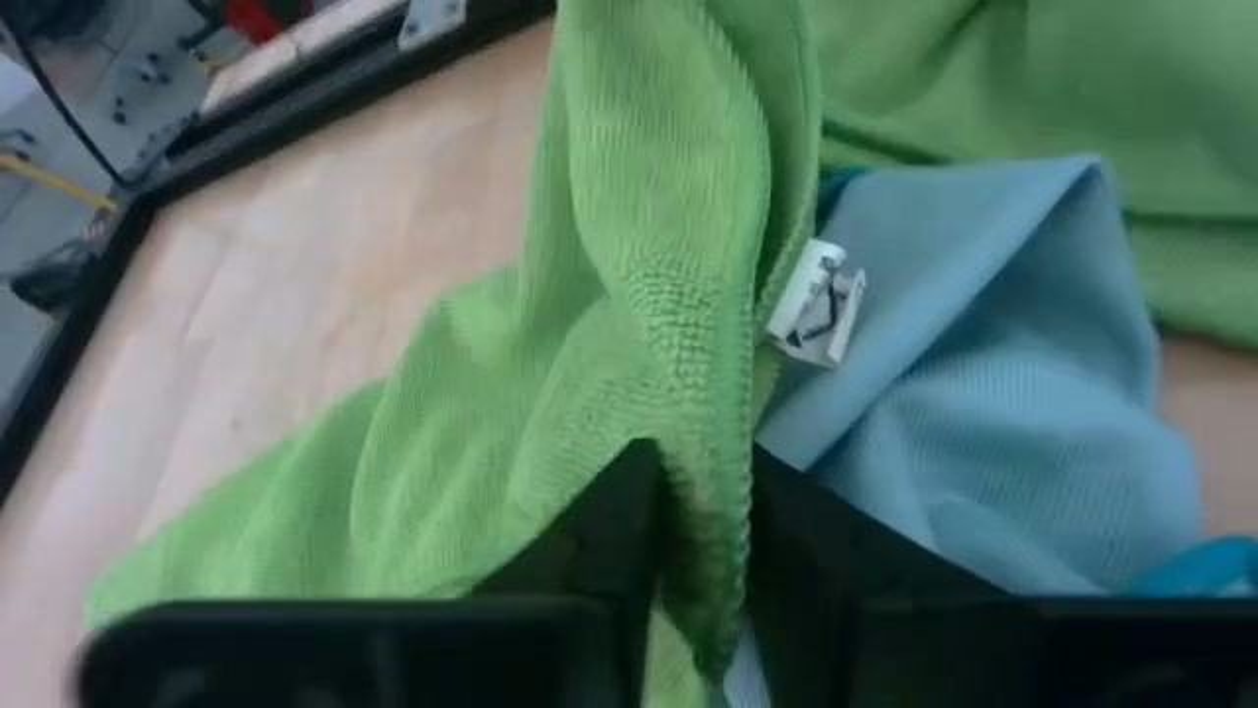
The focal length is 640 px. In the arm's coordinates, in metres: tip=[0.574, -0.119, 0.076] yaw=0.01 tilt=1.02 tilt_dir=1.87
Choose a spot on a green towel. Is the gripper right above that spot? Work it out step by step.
Green towel: at (679, 246)
Spot straight below the gripper: (693, 471)
Gap right in the picture ≈ 0.006 m (measured in the arm's xy plane; from this camera angle, the point appears left of the landing spot)
Gap up in the picture ≈ 0.033 m
Picture right, in the arm's axes = (cos(yaw), sin(yaw)) = (cos(0.01), sin(0.01)) = (1.000, 0.010)
Picture up, in the arm's axes = (-sin(yaw), cos(yaw)) = (-0.010, 1.000)
Move = gap right × picture right + gap up × picture up = 0.006 × (1.000, 0.010) + 0.033 × (-0.010, 1.000) = (0.006, 0.033) m
Target = tip + move = (0.574, -0.119) + (0.006, 0.033) = (0.580, -0.086) m
Length of the move = √(0.006² + 0.033²) = 0.034 m
Lined up (within 0.02 m)? 0.034 ≥ 0.02, so no
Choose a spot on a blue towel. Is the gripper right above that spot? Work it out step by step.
Blue towel: at (979, 429)
Spot straight below the gripper: (693, 471)
Gap right in the picture ≈ 0.048 m
Gap up in the picture ≈ 0.012 m
Picture right, in the arm's axes = (cos(yaw), sin(yaw)) = (cos(0.01), sin(0.01)) = (1.000, 0.010)
Picture up, in the arm's axes = (-sin(yaw), cos(yaw)) = (-0.010, 1.000)
Move = gap right × picture right + gap up × picture up = 0.048 × (1.000, 0.010) + 0.012 × (-0.010, 1.000) = (0.048, 0.012) m
Target = tip + move = (0.574, -0.119) + (0.048, 0.012) = (0.622, -0.107) m
Length of the move = √(0.048² + 0.012²) = 0.049 m
Lined up (within 0.02 m)? 0.049 ≥ 0.02, so no
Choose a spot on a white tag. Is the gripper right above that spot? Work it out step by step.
White tag: at (814, 313)
Spot straight below the gripper: (693, 471)
Gap right in the picture ≈ 0.025 m
Gap up in the picture ≈ 0.028 m
Picture right, in the arm's axes = (cos(yaw), sin(yaw)) = (cos(0.01), sin(0.01)) = (1.000, 0.010)
Picture up, in the arm's axes = (-sin(yaw), cos(yaw)) = (-0.010, 1.000)
Move = gap right × picture right + gap up × picture up = 0.025 × (1.000, 0.010) + 0.028 × (-0.010, 1.000) = (0.025, 0.028) m
Target = tip + move = (0.574, -0.119) + (0.025, 0.028) = (0.599, -0.091) m
Length of the move = √(0.025² + 0.028²) = 0.038 m
Lined up (within 0.02 m)? 0.038 ≥ 0.02, so no
